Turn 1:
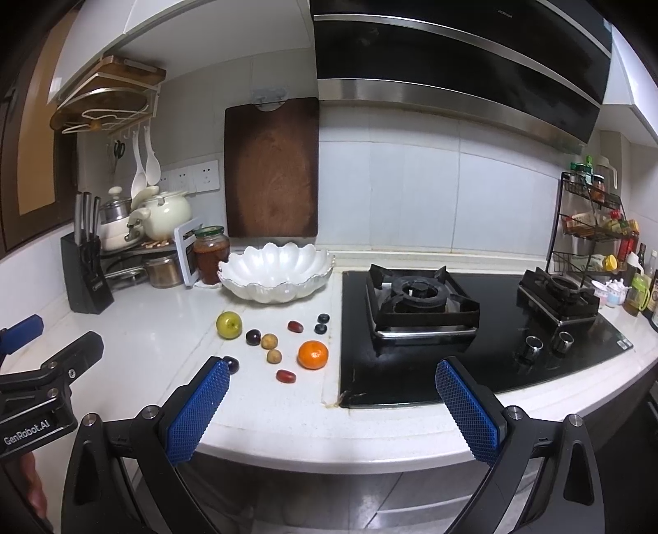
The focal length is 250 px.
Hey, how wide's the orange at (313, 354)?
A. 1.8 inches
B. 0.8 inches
A
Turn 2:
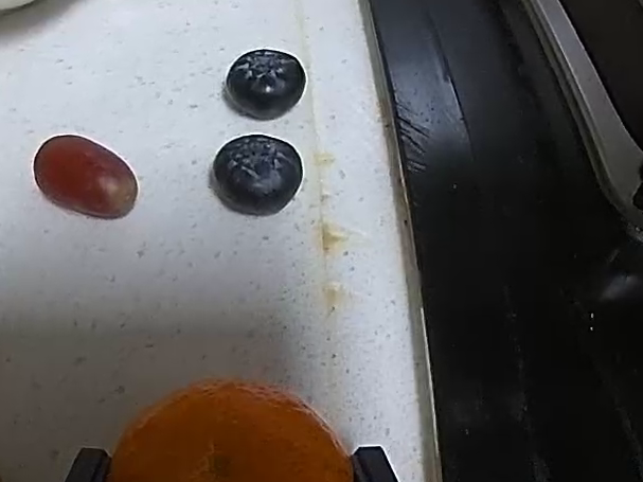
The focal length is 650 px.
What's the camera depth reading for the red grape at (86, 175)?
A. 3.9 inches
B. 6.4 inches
B
